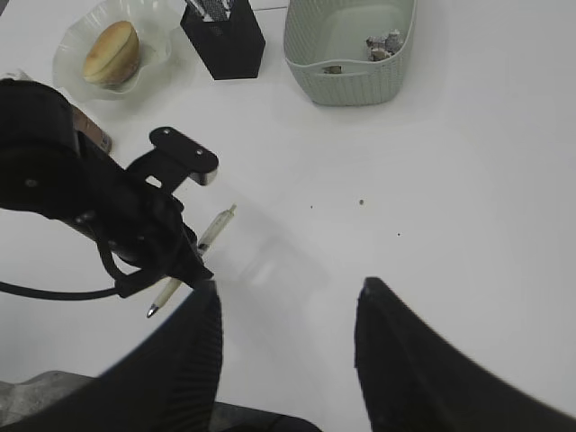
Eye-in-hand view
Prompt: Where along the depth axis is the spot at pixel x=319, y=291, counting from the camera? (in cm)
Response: It's about 48.9 cm away.

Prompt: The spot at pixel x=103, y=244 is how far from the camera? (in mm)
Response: Maybe 324 mm.

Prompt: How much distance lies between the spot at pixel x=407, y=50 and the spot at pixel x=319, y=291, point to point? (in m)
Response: About 0.295 m.

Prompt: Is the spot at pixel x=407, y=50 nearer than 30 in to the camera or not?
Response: yes

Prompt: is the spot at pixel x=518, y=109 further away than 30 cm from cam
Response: yes

